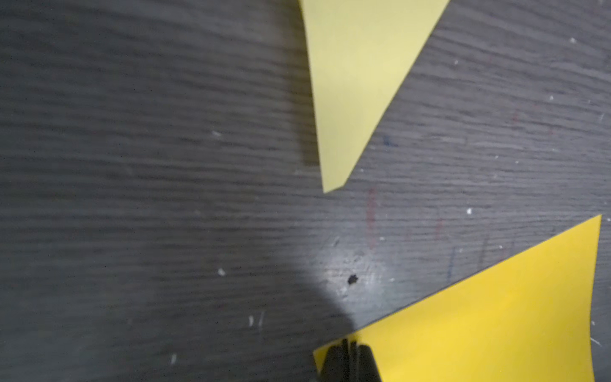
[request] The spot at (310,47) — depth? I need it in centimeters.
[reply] It's about 7.1 centimeters away.
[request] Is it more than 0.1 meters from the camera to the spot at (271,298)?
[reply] No.
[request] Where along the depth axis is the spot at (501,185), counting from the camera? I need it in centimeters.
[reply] Approximately 9.6 centimeters.
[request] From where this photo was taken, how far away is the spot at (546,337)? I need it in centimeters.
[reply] It's roughly 11.8 centimeters from the lens.
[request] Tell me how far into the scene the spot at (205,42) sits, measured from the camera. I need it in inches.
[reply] 2.6 inches, roughly.
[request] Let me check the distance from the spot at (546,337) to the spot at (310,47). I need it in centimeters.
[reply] approx 15.7 centimeters
